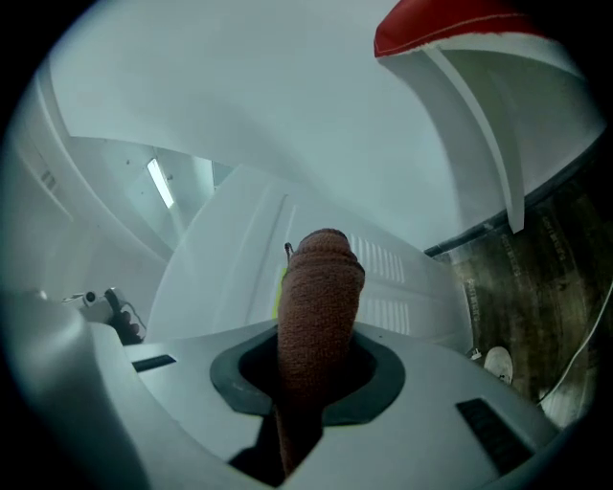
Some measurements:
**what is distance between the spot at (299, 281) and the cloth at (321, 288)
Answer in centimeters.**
1.2 centimeters

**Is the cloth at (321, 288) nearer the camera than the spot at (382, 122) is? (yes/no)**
Yes

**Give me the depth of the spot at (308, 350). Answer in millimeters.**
63 millimeters

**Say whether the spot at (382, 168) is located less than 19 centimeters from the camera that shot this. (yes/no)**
No

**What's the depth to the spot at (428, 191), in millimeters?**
318 millimeters

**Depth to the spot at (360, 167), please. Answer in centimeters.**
30.9 centimeters

